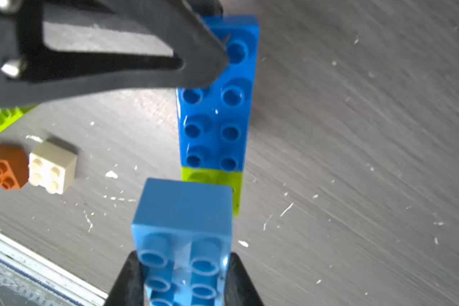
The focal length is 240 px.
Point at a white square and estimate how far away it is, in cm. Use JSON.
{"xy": [52, 161], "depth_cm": 20.0}
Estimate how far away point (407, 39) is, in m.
0.13
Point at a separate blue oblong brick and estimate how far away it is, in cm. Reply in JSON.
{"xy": [184, 215], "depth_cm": 7.8}
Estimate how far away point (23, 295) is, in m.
0.37
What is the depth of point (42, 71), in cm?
7.4
